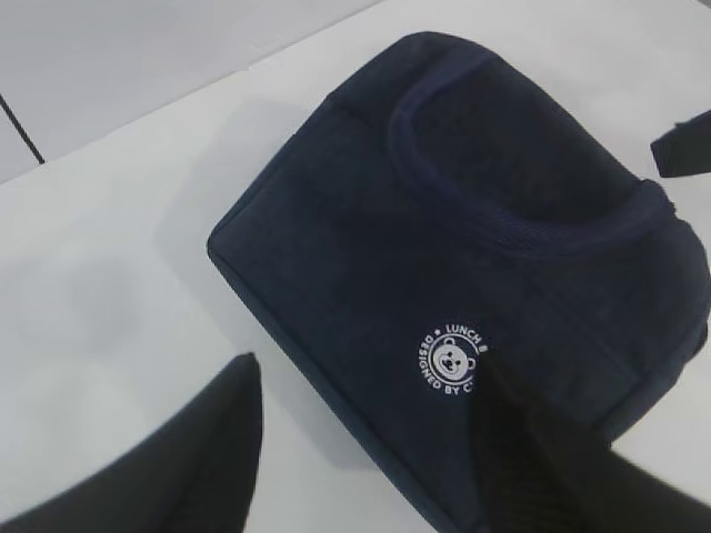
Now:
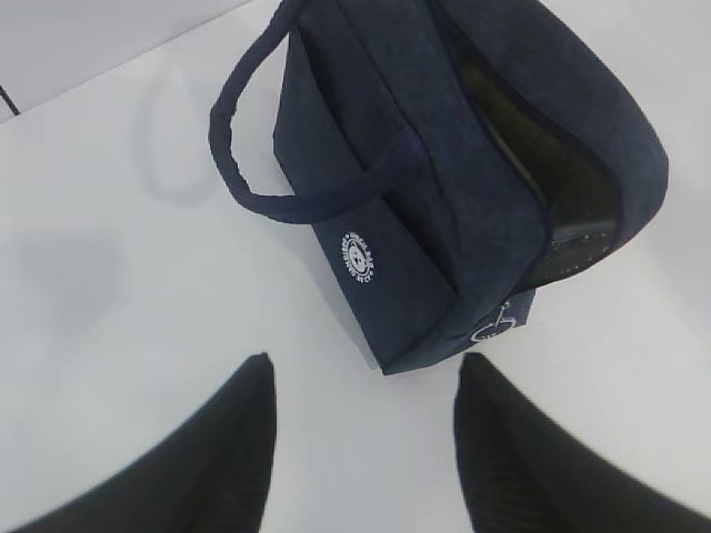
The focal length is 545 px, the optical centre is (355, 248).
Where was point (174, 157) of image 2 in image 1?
[192, 204]
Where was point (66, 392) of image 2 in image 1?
[79, 439]
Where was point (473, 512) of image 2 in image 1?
on the gripper
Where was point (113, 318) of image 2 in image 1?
[128, 363]
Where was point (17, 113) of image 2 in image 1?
[42, 162]
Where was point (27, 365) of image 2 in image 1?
[42, 411]
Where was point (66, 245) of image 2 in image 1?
[84, 291]
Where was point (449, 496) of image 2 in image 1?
out of view
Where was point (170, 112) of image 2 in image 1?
[189, 161]
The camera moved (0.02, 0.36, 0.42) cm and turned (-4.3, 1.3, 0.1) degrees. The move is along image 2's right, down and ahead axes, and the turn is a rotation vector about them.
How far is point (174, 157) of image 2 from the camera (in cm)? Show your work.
Same point in image 1: (192, 204)
Lens distortion: small
Without the rotation = (192, 204) rotated by (4.3, -1.3, -0.1) degrees = (177, 162)
Parallax in y = 162 - 157 = 5 px, too small to triangulate
Estimated depth ~ 43.8 cm
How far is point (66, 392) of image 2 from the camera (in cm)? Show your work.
Same point in image 1: (79, 439)
Lens distortion: small
Without the rotation = (79, 439) rotated by (4.3, -1.3, -0.1) degrees = (70, 397)
Parallax in y = 397 - 392 = 5 px, too small to triangulate
Estimated depth ~ 35.5 cm
